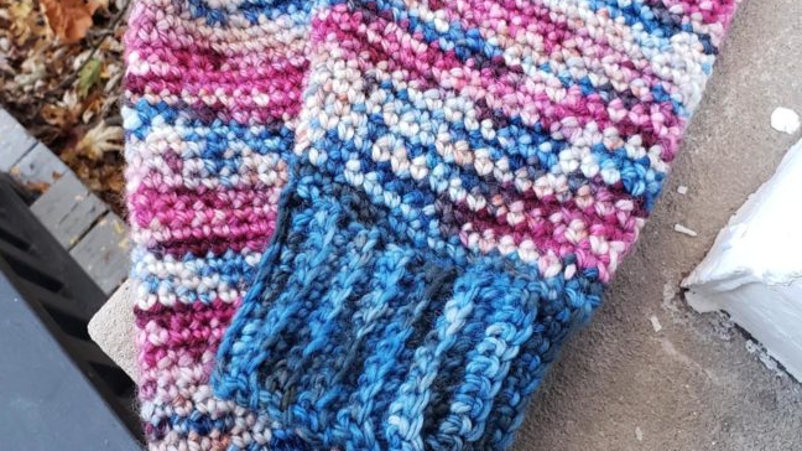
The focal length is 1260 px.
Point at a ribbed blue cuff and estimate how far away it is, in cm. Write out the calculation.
Pixel: (390, 336)
Edges: (241, 306), (542, 371)
Size in the image = √((542 - 241)² + (371 - 306)²) = 308 px
Physical size ≈ 9.4 cm
Distance = focal length · physical size / size in the image = 1260 · 9.4 / 308 = 38.5 cm
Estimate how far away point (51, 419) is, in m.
0.436
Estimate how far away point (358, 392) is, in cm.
38.1
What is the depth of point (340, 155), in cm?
40.7
